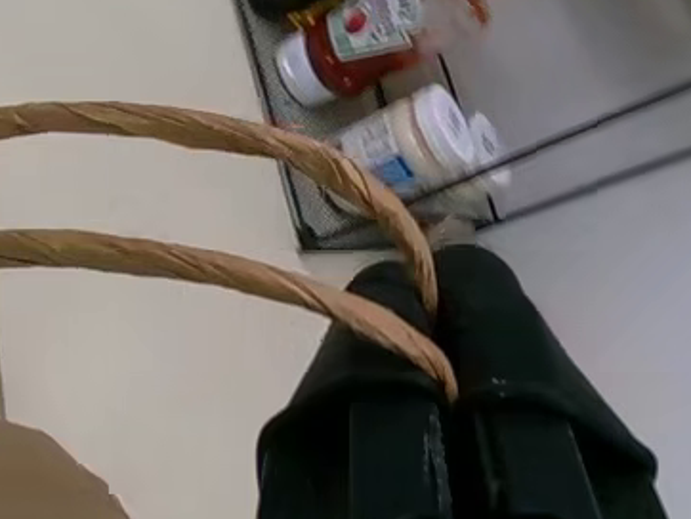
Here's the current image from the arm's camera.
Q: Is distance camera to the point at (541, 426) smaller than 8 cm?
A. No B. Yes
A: B
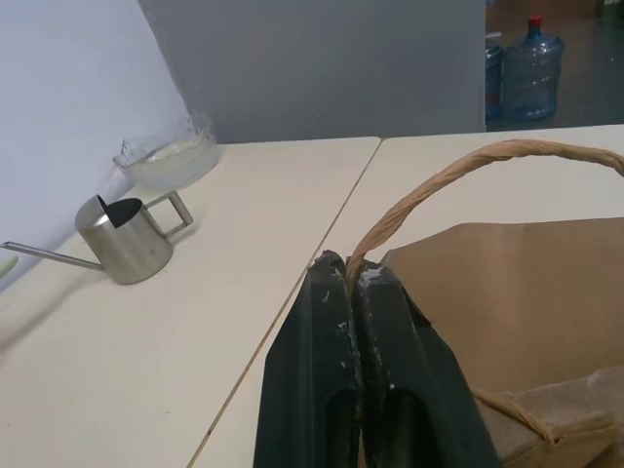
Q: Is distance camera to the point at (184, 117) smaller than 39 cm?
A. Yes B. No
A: B
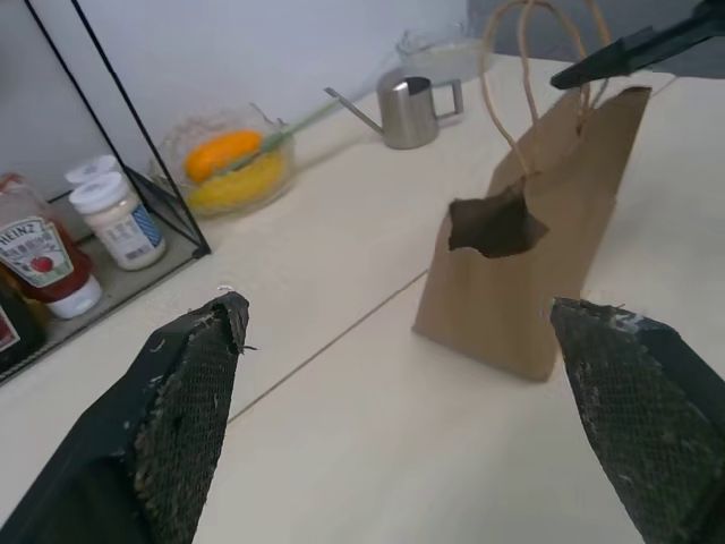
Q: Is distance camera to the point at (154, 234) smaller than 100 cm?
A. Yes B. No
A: A
